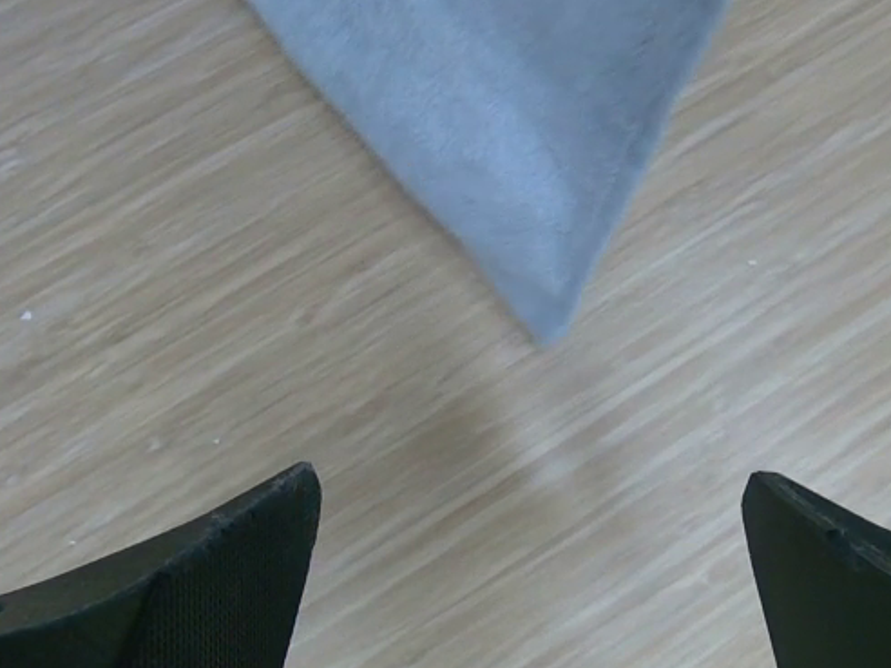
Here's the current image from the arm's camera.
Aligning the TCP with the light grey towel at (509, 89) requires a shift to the left.
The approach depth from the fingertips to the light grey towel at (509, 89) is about 0.176 metres.
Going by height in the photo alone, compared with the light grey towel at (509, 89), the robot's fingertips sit lower.
